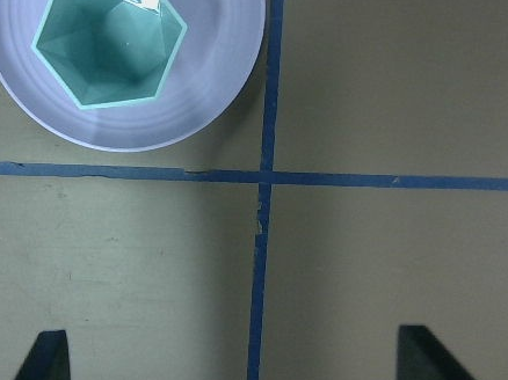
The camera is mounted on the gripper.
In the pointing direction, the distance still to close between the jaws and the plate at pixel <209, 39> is 25.4 centimetres.
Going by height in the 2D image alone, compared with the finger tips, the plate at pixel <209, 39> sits higher.
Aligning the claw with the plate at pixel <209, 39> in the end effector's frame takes 0.2 centimetres to the right and 10.9 centimetres up.
